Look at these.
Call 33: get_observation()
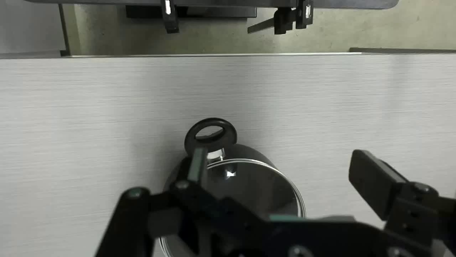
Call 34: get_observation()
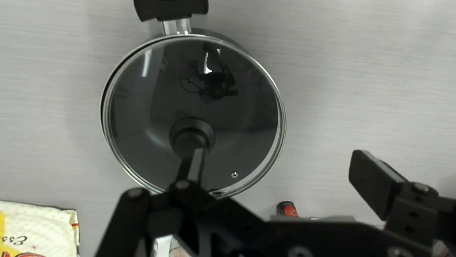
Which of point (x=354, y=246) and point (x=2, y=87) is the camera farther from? Point (x=2, y=87)
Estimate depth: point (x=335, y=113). 49.8 cm
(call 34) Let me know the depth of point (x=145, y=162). 42.4 cm
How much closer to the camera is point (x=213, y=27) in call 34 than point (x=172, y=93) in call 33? 6.4 cm
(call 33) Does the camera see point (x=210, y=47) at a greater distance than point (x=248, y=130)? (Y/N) Y
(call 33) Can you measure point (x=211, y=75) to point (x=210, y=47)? 101.4 cm
